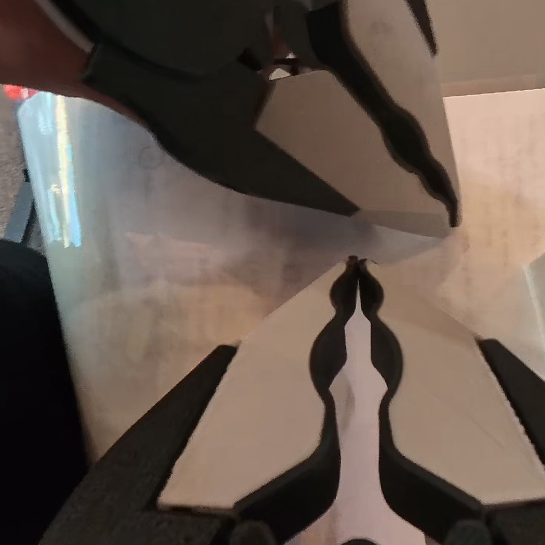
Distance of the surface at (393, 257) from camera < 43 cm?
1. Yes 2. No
1.

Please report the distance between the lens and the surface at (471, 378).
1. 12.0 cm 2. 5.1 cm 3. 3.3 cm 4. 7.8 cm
4.

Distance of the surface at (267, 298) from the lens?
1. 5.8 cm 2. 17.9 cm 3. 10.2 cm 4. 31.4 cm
2.

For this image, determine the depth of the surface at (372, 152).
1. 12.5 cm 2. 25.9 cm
1.

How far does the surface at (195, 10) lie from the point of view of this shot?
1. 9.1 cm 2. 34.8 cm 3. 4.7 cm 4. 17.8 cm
1.

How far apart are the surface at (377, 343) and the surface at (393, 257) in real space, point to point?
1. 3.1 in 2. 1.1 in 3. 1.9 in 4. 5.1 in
1.

